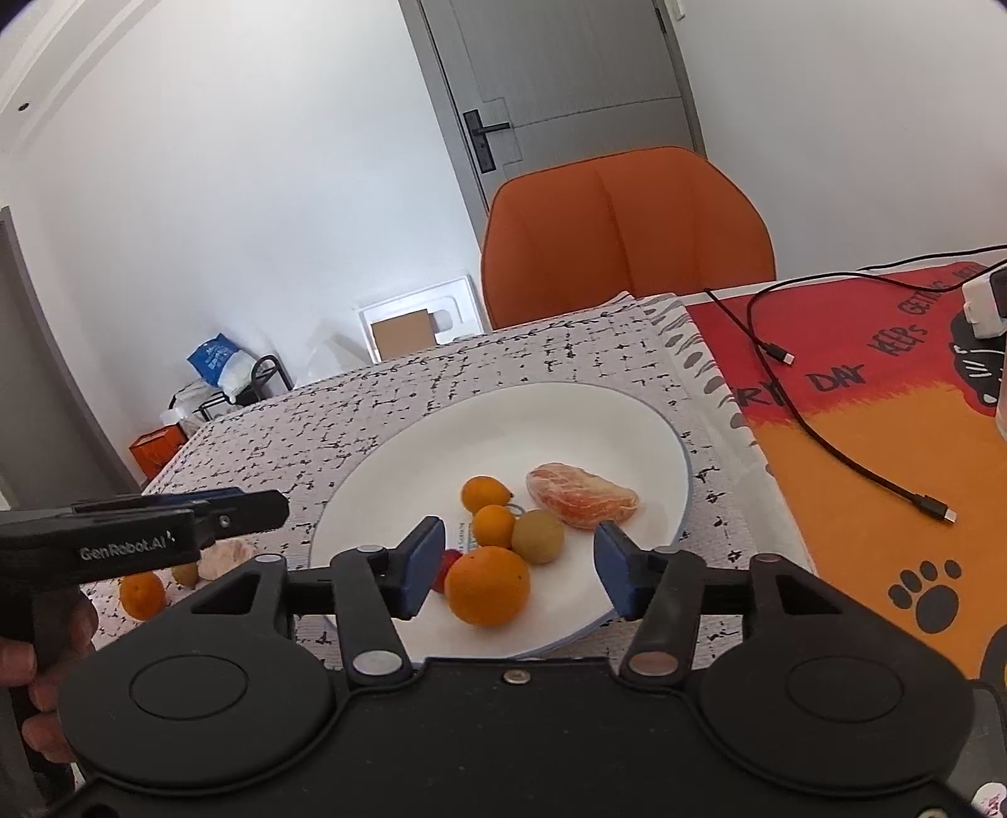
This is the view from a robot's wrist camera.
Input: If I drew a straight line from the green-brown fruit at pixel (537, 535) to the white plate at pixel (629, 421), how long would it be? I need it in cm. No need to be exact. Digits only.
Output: 9
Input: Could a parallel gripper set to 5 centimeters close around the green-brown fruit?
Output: yep
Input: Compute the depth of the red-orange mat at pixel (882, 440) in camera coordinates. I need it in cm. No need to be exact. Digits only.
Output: 22
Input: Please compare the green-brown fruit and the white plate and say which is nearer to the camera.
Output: green-brown fruit
